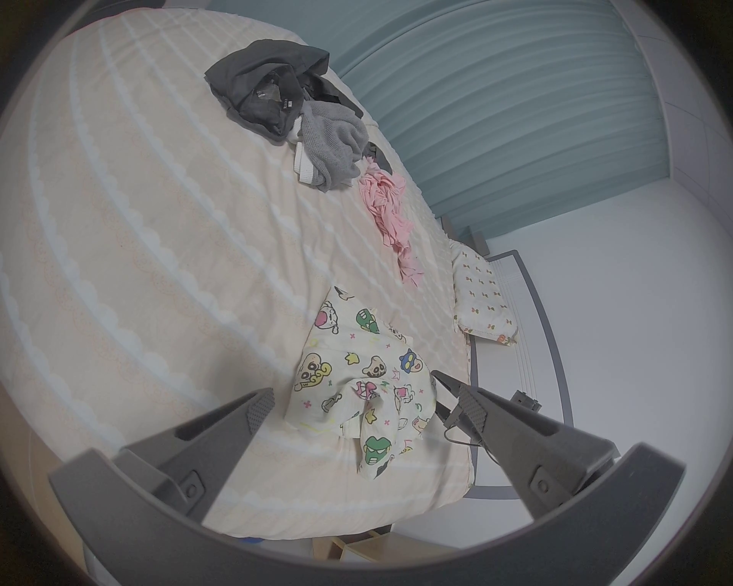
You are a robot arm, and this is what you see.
the spot at (436, 129) further than 500 mm from cam
Answer yes or no.
Answer:
yes
I'd like to know how much farther the spot at (282, 243) is than the spot at (344, 414) from where the camera is. (Unit: mm) A rough figure will do. Answer in a sentence.
Answer:
Along the optical axis, the spot at (282, 243) is offset behind the spot at (344, 414) by 52 mm.
What's the distance to the spot at (252, 301) from the camera position? (Unit: mm) A rough figure will do. Answer in a sentence.
Answer:
The camera is separated from the spot at (252, 301) by 202 mm.
How far from the camera would you say the spot at (188, 350) is? (Unit: mm) A rough figure will do. Answer in a sentence.
Answer:
The camera is separated from the spot at (188, 350) by 136 mm.
